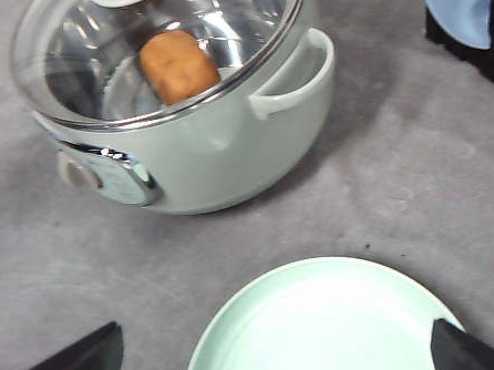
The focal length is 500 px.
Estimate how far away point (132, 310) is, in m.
0.420
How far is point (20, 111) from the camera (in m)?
0.585
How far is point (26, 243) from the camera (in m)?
0.484
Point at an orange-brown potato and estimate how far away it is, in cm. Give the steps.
Position in the image: (175, 65)
Edges: (151, 82), (200, 50)
Apparent span = √((200 − 151)² + (82 − 50)²) = 59 px
Real span ≈ 5.0 cm
Depth = focal length × real span / apparent span = 500 × 5.0 / 59 = 42.4 cm
